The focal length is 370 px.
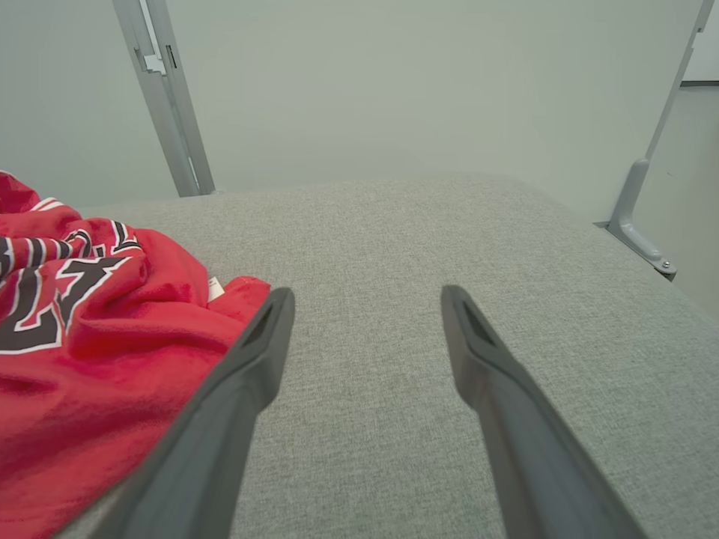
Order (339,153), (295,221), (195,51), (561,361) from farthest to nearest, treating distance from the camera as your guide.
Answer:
(339,153), (195,51), (295,221), (561,361)

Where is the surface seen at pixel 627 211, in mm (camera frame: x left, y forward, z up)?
(-662, 905, 143)

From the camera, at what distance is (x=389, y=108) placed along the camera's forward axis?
0.710 metres

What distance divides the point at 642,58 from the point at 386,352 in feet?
2.883

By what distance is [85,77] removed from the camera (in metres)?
0.588

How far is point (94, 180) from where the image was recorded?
68.6cm

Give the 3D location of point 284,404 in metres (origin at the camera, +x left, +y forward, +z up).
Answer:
(0.041, 0.198, -0.073)

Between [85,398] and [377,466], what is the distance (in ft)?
0.449

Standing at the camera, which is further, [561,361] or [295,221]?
[295,221]

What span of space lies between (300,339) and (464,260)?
152mm

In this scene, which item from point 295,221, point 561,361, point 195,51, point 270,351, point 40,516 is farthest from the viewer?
point 195,51

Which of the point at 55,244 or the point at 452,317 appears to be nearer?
the point at 452,317

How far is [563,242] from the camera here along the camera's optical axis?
33.4 cm

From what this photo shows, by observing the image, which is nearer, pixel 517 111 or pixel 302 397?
pixel 302 397

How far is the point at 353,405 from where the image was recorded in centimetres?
19.8

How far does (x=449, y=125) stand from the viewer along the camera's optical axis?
2.443 feet

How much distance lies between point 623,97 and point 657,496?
0.864 m

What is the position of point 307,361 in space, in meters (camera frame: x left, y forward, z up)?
(0.031, 0.220, -0.056)

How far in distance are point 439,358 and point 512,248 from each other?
147 mm

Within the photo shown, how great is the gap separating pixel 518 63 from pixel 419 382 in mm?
717

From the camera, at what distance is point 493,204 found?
0.395m

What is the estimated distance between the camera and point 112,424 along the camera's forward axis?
0.534ft

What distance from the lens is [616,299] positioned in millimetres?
272
